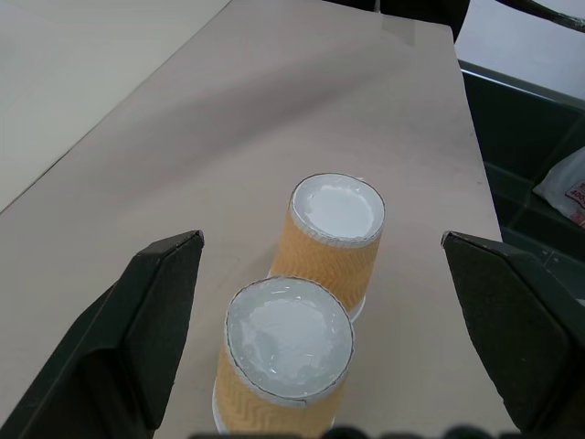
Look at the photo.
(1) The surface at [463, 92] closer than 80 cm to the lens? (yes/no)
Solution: yes
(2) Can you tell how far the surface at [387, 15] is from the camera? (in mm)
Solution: 676 mm
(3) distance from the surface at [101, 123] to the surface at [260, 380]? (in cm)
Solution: 32.3 cm
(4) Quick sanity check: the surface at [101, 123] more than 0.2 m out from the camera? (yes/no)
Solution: yes
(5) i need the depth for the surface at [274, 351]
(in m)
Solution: 0.140 m
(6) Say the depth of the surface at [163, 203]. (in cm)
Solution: 29.3 cm
